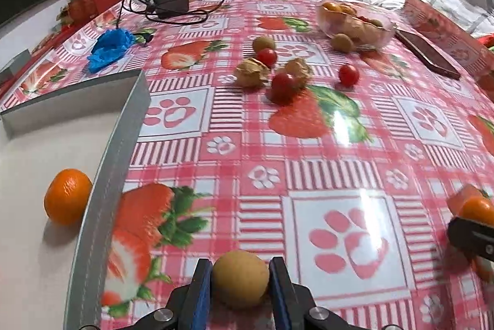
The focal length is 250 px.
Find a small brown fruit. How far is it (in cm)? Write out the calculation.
Pixel: (241, 279)
Opposite edges: (241, 249), (241, 309)
Apparent span = 309 - 249 = 60 px
Real span ≈ 2.7 cm
Depth = focal length × real span / apparent span = 250 × 2.7 / 60 = 11.2 cm
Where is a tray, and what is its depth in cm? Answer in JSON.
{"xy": [114, 186], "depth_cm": 14.6}
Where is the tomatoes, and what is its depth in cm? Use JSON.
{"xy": [284, 86], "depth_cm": 19.5}
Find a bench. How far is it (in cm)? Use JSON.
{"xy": [349, 177], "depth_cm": 15.7}
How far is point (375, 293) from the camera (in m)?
0.116
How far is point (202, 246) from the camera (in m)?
0.137
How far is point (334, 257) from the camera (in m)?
0.129
